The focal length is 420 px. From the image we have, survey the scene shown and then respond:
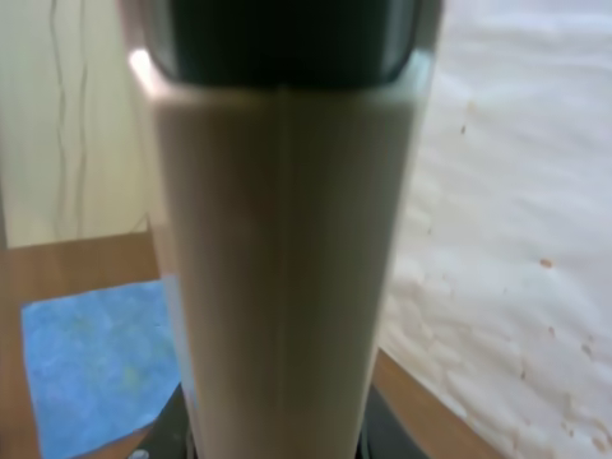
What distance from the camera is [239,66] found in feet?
0.14

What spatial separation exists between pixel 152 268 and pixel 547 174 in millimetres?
653

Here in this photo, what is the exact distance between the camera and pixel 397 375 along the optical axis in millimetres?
645

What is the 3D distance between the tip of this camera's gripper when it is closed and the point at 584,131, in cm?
48.6

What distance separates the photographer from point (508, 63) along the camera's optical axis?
1.682ft

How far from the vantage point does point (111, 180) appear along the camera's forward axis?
60.92 inches

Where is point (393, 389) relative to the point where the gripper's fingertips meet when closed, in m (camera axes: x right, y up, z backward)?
(0.134, -0.202, -0.519)

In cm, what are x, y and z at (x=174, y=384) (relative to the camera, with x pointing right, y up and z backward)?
(-2.7, -3.2, -8.4)

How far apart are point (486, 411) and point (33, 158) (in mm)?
1476

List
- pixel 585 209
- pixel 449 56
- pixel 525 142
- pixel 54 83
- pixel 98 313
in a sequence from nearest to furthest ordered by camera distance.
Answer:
pixel 585 209 → pixel 525 142 → pixel 449 56 → pixel 98 313 → pixel 54 83

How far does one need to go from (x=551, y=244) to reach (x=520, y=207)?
2.11 inches

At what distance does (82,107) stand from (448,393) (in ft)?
4.62

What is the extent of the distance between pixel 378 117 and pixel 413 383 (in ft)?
2.14

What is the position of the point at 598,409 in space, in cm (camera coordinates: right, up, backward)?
(30.9, -19.2, -46.6)

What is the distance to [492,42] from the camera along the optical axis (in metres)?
0.53

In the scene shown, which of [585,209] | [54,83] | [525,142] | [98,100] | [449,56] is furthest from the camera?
[98,100]

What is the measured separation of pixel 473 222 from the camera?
56.2cm

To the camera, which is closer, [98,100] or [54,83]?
[54,83]

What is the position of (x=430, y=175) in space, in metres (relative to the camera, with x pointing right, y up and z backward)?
(0.174, 0.076, -0.605)

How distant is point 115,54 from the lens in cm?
137.3

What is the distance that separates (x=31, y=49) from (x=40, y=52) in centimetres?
2.7

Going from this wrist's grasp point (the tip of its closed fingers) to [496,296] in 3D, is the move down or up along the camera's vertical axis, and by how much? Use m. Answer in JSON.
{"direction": "down", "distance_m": 0.053}

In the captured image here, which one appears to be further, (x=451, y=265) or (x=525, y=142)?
(x=451, y=265)

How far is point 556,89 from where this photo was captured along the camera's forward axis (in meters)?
0.48

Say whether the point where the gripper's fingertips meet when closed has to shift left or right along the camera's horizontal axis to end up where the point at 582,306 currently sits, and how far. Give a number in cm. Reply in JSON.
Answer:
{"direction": "right", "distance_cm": 30.4}

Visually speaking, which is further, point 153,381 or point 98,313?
point 98,313

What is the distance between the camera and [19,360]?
0.53 m
